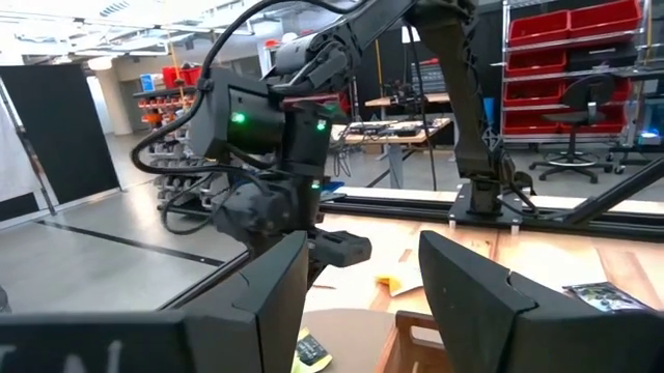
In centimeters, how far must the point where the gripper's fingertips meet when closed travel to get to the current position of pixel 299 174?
21.6

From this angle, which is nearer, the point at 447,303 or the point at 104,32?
the point at 447,303

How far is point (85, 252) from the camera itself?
292.3 cm

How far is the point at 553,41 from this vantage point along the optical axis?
11.528 ft

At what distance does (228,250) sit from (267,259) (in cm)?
273.4

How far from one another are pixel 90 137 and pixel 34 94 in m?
0.663

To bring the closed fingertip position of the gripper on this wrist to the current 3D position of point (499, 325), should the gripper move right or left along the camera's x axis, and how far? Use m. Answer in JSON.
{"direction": "right", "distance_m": 0.021}

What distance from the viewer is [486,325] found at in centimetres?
6.8

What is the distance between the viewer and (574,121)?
3.175 meters

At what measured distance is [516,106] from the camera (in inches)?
150.65

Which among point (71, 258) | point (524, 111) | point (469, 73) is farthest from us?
point (524, 111)

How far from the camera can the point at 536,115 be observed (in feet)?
12.301

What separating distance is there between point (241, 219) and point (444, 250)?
224 millimetres

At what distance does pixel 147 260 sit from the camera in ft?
8.632

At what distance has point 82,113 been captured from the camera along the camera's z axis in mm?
4015

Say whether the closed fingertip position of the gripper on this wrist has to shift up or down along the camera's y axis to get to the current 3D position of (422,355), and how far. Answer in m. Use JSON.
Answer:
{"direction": "down", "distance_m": 0.144}

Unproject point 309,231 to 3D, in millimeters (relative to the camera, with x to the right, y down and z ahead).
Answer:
(-24, 40, 322)

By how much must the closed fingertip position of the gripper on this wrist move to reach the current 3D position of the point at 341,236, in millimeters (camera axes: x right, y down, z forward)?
(-4, 24, 196)

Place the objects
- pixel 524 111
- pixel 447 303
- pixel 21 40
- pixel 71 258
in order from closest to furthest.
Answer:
pixel 447 303 → pixel 71 258 → pixel 524 111 → pixel 21 40

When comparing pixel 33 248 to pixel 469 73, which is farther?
pixel 33 248

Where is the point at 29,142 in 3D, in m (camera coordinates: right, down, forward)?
(-3.441, -0.531, 3.747)

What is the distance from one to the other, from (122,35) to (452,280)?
600.8cm

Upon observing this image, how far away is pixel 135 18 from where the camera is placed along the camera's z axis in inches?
184.65

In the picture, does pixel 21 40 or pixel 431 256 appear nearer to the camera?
pixel 431 256

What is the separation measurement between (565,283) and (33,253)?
13.211 ft

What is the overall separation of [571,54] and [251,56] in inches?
162.47

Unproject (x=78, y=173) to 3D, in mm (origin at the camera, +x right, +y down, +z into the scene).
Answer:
(-3146, -196, 4079)
